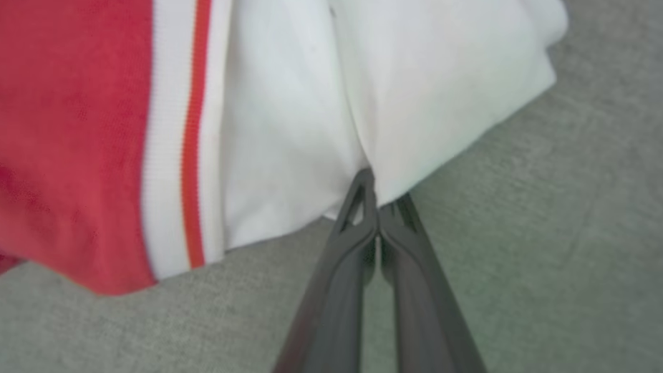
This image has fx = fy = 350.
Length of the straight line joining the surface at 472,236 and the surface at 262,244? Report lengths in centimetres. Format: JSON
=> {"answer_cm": 5.7}
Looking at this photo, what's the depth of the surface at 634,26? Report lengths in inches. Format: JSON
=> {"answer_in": 3.0}
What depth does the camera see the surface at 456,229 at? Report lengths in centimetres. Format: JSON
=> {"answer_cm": 9.3}
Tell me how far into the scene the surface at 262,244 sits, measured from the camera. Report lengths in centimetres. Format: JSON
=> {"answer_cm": 9.8}
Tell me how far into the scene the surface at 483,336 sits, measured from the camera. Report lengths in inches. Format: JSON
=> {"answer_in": 3.9}
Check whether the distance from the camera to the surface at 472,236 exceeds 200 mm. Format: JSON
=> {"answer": false}
